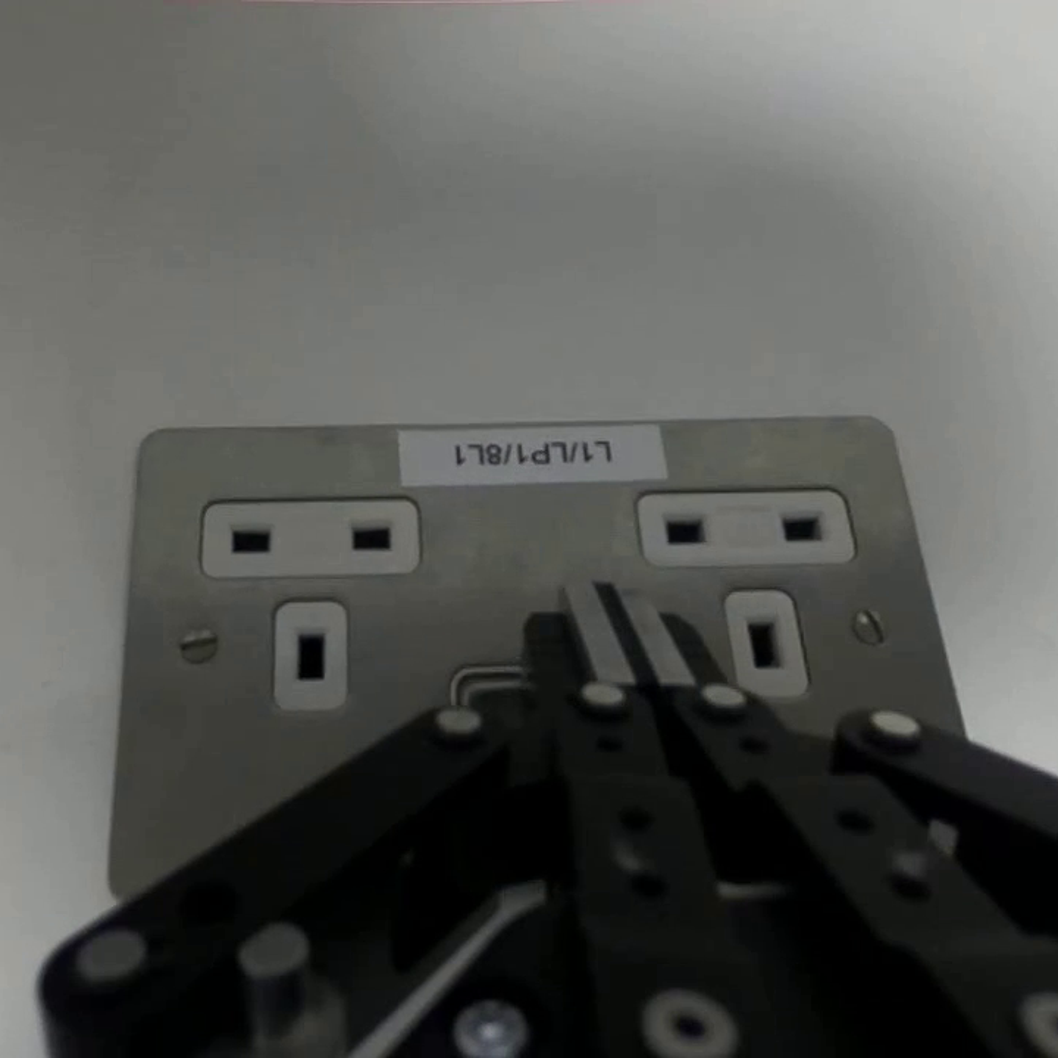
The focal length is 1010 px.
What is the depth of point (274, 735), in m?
0.17
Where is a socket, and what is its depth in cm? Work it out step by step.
Pixel: (481, 604)
Opposite edges: (124, 667), (911, 512)
Span in pixels = √((911 − 124)² + (667 − 512)²) = 802 px
Physical span ≈ 14.9 cm
Distance = focal length × physical span / span in pixels = 1010 × 14.9 / 802 = 18.8 cm
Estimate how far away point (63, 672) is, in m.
0.18
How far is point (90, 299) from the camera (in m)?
0.21
